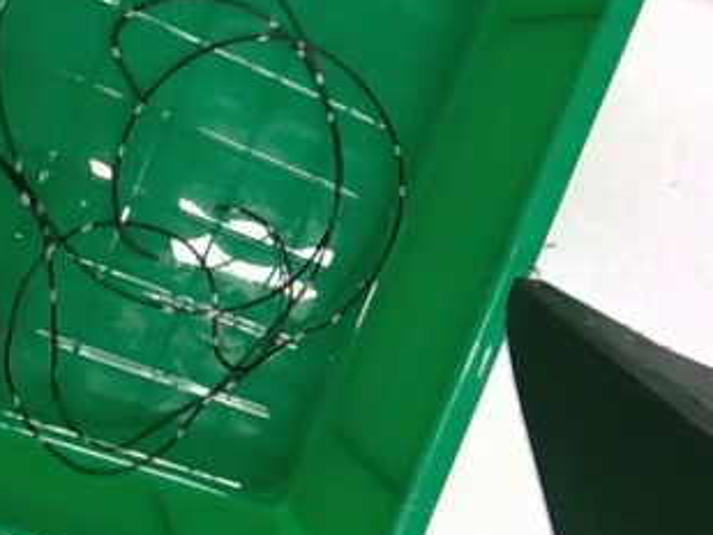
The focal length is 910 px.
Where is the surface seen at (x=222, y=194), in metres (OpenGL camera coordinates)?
(-0.043, 0.023, -0.287)

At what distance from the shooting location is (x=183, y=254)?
28.5cm

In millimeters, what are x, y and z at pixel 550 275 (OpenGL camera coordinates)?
(69, -2, -336)

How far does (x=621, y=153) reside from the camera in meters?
0.338

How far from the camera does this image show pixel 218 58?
0.914 ft

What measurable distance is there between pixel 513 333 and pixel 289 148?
15.3 cm

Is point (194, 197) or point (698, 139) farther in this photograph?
point (698, 139)

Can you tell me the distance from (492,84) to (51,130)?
14.0 cm

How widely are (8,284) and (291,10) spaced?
124 millimetres

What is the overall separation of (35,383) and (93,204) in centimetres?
5.9

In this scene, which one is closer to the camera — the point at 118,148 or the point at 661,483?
the point at 661,483

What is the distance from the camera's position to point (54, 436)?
28.0cm

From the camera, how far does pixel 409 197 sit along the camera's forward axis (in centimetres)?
30.9

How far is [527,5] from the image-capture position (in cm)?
29.1

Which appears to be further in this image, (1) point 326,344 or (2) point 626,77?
(2) point 626,77

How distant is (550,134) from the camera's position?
0.261 metres

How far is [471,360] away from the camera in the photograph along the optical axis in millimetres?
261

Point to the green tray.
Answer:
[598,19]
